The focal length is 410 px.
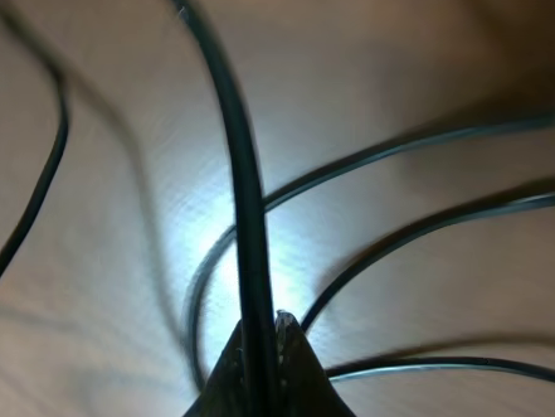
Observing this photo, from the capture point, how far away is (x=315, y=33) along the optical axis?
149 mm

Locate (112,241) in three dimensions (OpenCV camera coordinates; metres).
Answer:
(-0.080, 0.016, 0.194)

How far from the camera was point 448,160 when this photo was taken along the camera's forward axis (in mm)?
150

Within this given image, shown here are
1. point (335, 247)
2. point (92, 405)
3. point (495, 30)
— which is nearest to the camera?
point (495, 30)

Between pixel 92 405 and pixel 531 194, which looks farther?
pixel 92 405

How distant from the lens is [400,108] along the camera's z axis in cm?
14.9

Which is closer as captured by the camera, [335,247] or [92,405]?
[335,247]

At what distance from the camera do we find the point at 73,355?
0.22 m

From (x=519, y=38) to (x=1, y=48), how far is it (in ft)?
0.70

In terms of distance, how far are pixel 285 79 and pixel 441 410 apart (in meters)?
0.15

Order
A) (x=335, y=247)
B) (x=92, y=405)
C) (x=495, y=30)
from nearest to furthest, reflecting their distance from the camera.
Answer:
(x=495, y=30)
(x=335, y=247)
(x=92, y=405)

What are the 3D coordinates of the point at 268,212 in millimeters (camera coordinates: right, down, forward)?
(-4, 2, 171)

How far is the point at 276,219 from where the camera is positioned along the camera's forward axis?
6.73 inches

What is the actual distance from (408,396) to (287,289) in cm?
6.9

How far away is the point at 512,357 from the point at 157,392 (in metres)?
0.17

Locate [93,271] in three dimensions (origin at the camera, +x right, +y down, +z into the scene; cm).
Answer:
(-9.3, 3.2, 20.2)

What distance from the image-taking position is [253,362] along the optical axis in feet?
0.23

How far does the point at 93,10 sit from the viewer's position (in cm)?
16.6

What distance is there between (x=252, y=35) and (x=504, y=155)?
0.329 feet

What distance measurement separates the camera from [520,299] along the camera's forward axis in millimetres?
157

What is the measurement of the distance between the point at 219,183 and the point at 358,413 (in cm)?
12.1

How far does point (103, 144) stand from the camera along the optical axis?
0.18m

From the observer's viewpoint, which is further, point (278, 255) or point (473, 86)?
point (278, 255)
